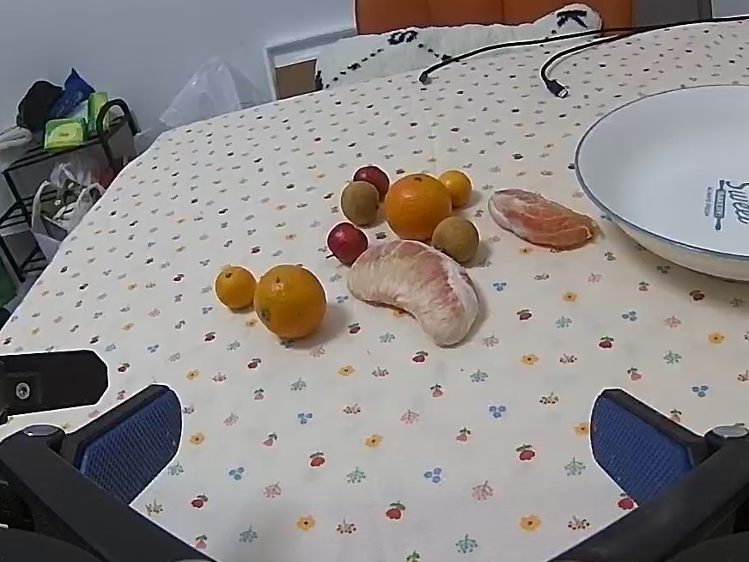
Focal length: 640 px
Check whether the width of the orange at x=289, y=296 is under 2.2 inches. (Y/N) Y.
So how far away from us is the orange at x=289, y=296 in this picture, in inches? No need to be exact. 13 inches.
